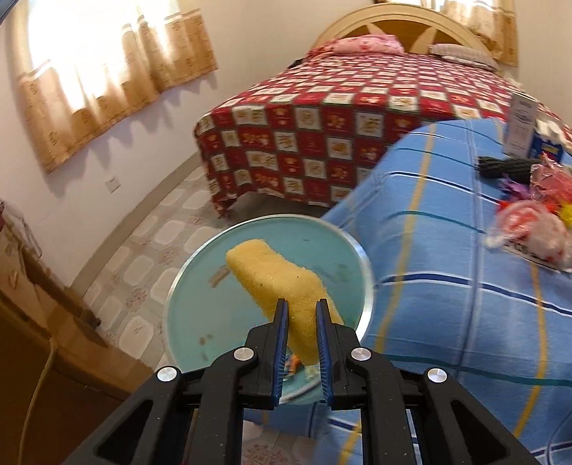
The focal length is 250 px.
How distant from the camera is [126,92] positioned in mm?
1159

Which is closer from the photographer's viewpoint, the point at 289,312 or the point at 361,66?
the point at 289,312

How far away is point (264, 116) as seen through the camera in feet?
2.68

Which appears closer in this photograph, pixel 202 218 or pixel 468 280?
pixel 468 280

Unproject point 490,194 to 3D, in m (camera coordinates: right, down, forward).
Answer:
(0.280, -0.058, 0.256)

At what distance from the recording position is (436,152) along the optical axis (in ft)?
1.10

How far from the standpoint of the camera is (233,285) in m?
0.35

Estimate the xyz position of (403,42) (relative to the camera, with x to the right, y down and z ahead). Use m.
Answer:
(1.093, -1.871, 1.694)

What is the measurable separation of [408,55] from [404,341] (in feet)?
7.96

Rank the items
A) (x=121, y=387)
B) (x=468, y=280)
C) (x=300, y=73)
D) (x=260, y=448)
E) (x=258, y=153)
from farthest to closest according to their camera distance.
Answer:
(x=300, y=73) → (x=258, y=153) → (x=260, y=448) → (x=121, y=387) → (x=468, y=280)

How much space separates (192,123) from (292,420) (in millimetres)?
2087

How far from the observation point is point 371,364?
0.07m

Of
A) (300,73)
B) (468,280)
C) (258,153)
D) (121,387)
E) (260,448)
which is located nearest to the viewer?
(468,280)

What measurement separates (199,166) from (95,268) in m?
1.17

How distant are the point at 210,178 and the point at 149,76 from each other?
3.183ft

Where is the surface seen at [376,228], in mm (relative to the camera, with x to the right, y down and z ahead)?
(119, -6, 315)

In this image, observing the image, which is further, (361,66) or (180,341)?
(361,66)

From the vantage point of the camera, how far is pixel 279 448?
53.5 centimetres

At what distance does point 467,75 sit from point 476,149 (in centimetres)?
124.5

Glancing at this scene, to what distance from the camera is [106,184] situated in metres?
1.28

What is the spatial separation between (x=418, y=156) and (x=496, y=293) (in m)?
0.25

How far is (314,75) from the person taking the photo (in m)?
1.06

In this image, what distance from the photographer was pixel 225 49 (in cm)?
185.8
